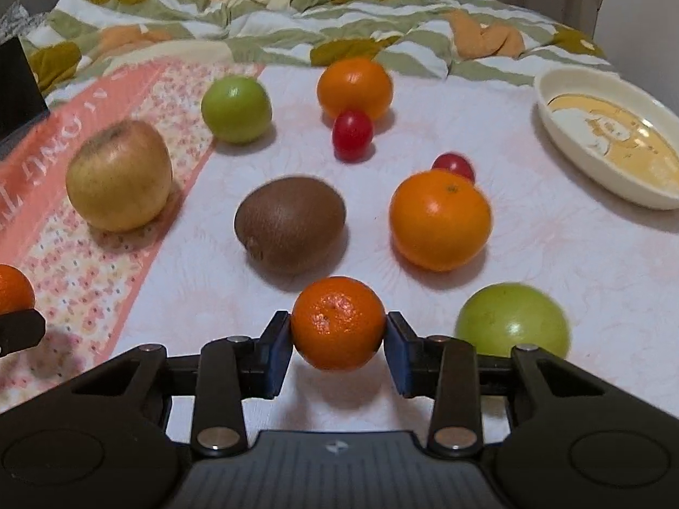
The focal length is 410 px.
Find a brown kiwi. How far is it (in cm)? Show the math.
Location: (289, 223)
Endpoints: (249, 254), (335, 191)
Size in the image = sqrt((335 - 249)^2 + (254 - 191)^2) = 107 px
Actual size ≈ 5.7 cm
Distance = focal length * actual size / size in the image = 410 * 5.7 / 107 = 21.8 cm
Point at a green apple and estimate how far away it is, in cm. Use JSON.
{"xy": [502, 316], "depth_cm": 15.6}
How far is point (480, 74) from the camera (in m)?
0.780
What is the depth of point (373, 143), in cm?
30.1
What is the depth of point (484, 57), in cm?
82.1
